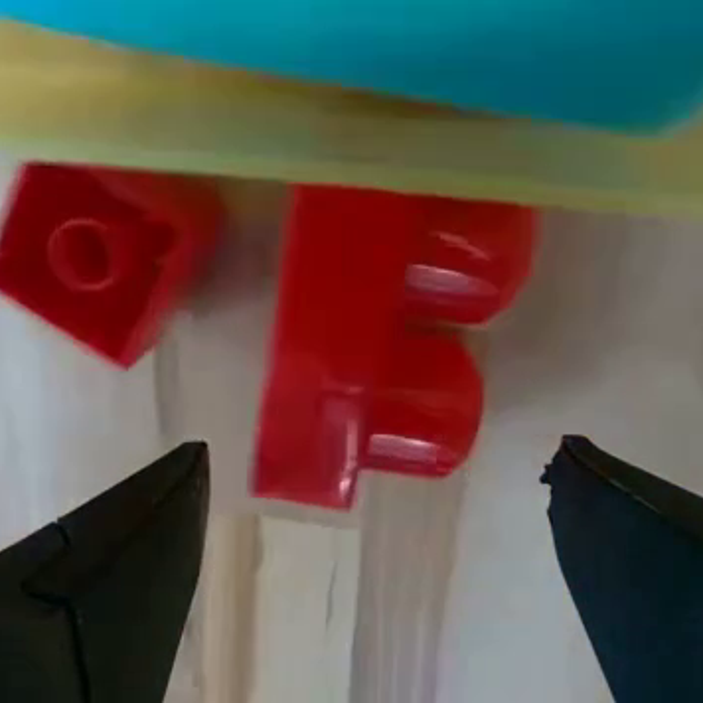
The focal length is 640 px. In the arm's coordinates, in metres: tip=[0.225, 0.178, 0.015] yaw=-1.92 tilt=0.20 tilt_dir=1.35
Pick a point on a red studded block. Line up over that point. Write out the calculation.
Red studded block: at (368, 368)
Spot straight below the gripper: (374, 464)
Gap right in the picture ≈ -0.001 m
Gap up in the picture ≈ 0.019 m
Picture right, in the arm's axes = (cos(yaw), sin(yaw)) = (cos(-1.92), sin(-1.92)) = (-0.342, -0.940)
Picture up, in the arm's axes = (-sin(yaw), cos(yaw)) = (0.940, -0.342)
Move = gap right · picture right + gap up · picture up = -0.001 · (-0.342, -0.940) + 0.019 · (0.940, -0.342) = (0.018, -0.006) m
Goal = tip + move = (0.225, 0.178) + (0.018, -0.006) = (0.243, 0.172) m
Distance to move = √(0.018² + (-0.006)²) = 0.019 m
Lined up before the move (within 0.02 m)? 0.019 < 0.02, so yes
